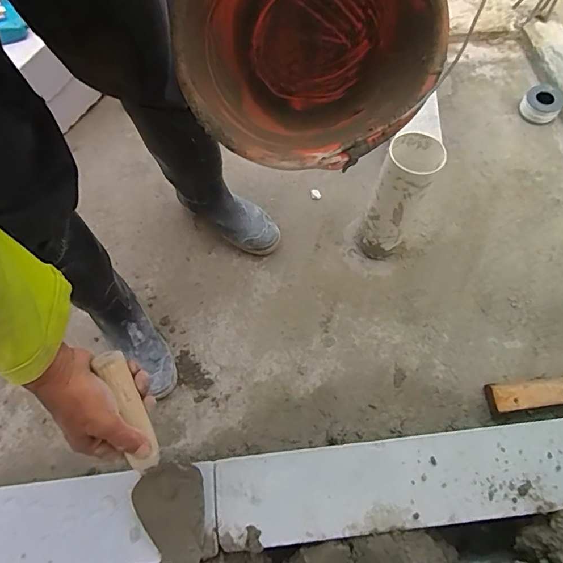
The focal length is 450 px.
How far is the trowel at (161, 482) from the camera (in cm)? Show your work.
Opposite edges: (119, 350), (183, 562)
Physical size ≈ 23.3 cm
Apparent size = √((183 - 119)² + (562 - 350)²) = 221 px
Distance = focal length · physical size / apparent size = 450 · 23.3 / 221 = 47.4 cm
